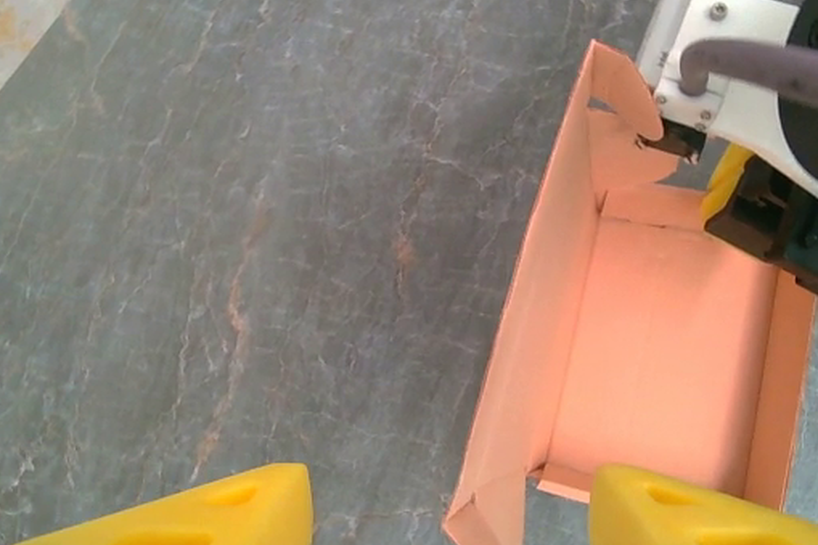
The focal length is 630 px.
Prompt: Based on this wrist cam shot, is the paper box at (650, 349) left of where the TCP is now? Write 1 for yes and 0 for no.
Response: 0

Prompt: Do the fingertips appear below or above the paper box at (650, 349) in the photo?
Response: below

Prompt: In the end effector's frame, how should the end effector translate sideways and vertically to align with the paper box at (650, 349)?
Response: right 4.3 inches, down 4.8 inches

